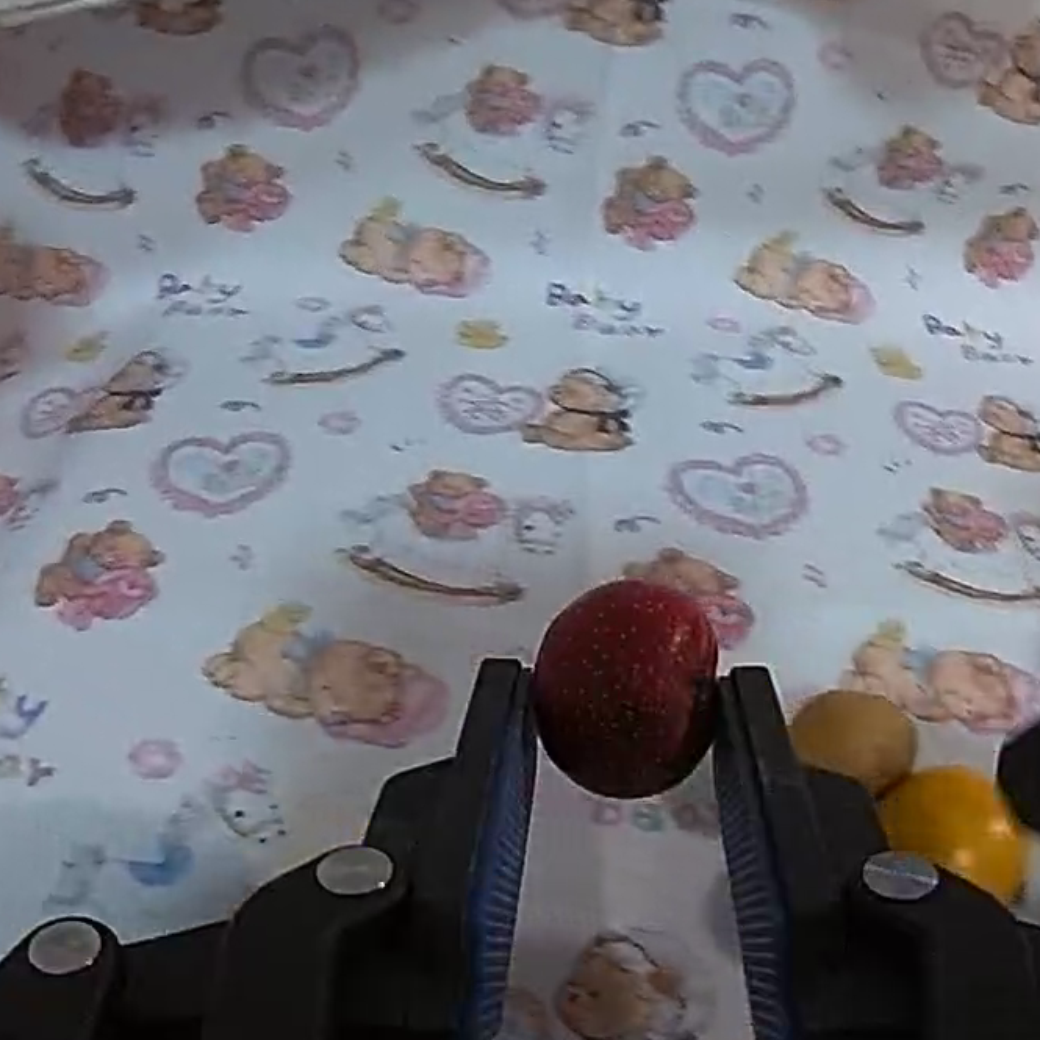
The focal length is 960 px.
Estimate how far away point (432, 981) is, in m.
0.069
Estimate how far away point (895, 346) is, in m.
0.310
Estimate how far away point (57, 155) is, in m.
0.259
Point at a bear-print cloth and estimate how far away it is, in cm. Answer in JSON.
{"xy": [770, 243], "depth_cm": 31.9}
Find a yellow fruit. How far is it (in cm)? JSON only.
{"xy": [943, 815], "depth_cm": 14.4}
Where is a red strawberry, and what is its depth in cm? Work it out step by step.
Location: (621, 681)
Endpoints: (624, 580), (624, 796)
Size in pixels = 796 - 580 = 216 px
True size ≈ 2.6 cm
Depth = focal length · true size / size in pixels = 960 · 2.6 / 216 = 11.6 cm
